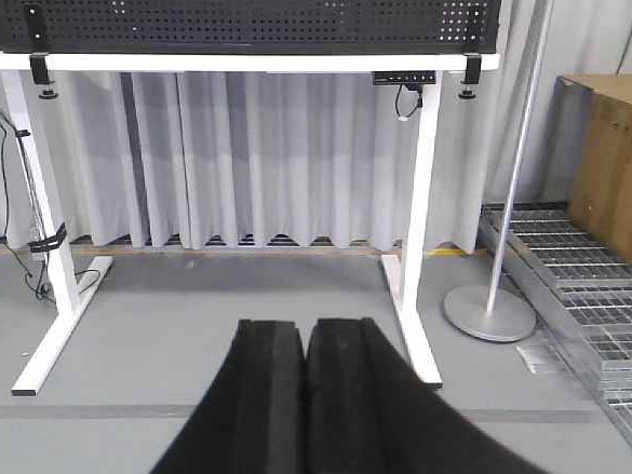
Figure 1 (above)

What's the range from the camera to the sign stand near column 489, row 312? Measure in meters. 1.69 m
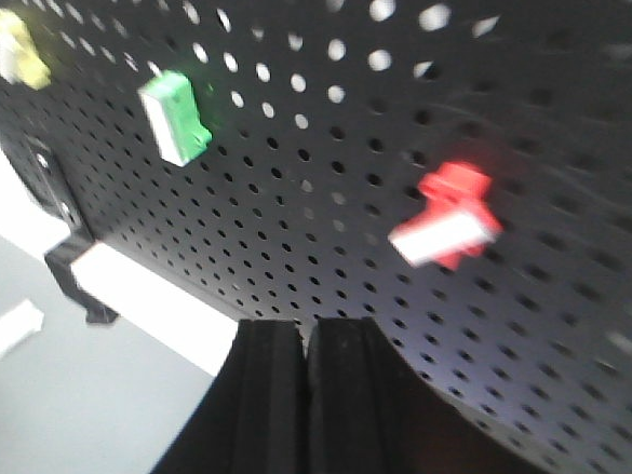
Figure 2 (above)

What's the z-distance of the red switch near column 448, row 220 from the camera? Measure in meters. 0.19 m
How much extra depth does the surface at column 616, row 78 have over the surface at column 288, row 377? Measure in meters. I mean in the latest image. 0.06 m
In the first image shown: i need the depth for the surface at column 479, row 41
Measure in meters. 1.10 m
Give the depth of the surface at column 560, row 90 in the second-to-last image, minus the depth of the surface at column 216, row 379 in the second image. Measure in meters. 1.90 m
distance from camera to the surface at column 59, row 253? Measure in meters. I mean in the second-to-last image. 1.55 m
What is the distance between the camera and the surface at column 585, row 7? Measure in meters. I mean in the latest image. 0.14 m
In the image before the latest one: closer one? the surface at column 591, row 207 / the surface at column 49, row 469 The surface at column 49, row 469
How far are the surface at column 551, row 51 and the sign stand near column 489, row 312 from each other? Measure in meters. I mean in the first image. 0.97 m
